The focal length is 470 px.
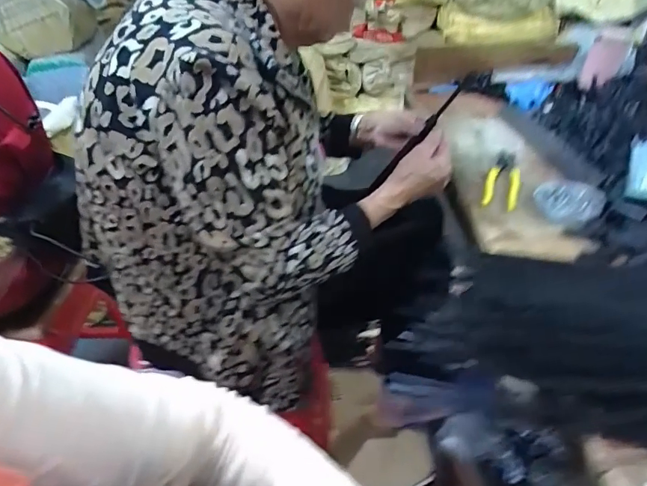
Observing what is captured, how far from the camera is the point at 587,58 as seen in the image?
3.120 feet

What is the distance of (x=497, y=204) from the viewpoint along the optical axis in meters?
0.650

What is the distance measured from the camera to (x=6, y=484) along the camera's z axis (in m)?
0.199

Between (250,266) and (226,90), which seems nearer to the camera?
(226,90)

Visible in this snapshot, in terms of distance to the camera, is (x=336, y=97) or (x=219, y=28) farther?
(x=336, y=97)

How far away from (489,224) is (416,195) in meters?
0.108

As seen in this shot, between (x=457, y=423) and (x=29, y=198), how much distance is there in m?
0.891

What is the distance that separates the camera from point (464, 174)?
723mm

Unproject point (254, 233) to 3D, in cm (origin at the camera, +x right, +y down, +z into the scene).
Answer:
(-8.2, -1.2, 56.0)

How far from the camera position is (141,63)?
20.41 inches

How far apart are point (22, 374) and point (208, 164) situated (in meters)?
0.313

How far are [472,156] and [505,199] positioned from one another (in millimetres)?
138

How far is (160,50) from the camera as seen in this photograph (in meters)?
0.513

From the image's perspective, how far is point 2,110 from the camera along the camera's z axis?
708 millimetres

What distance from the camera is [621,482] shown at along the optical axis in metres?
0.352

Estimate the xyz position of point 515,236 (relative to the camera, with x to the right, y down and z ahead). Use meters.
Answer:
(0.244, -0.008, 0.595)

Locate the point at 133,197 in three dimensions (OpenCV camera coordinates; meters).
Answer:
(-0.249, -0.060, 0.612)

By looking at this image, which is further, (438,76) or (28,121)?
(438,76)

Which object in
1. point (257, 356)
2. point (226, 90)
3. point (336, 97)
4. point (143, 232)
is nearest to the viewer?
point (226, 90)

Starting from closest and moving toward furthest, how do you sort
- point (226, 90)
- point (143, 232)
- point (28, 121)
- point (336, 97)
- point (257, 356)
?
point (226, 90)
point (143, 232)
point (257, 356)
point (28, 121)
point (336, 97)

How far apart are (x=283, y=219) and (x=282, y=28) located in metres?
0.289

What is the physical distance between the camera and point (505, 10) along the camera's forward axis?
191.1cm

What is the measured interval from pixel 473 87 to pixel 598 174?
1.420 feet
